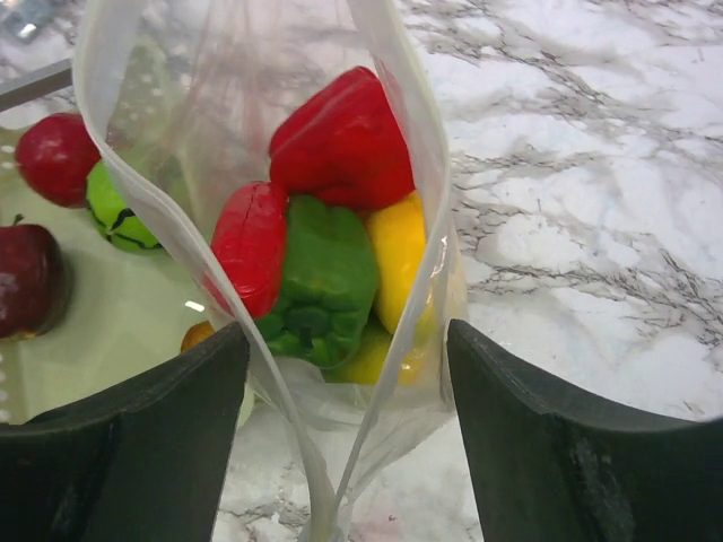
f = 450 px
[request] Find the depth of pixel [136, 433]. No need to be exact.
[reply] Close to 0.08 meters.
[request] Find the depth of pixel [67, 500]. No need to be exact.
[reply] Close to 0.06 meters.
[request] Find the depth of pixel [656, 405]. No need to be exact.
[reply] Close to 0.31 meters.
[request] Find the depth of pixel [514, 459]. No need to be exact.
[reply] Close to 0.09 meters.
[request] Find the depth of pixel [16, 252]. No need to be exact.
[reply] Close to 0.31 meters.
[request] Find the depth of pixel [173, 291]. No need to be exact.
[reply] Close to 0.36 meters.
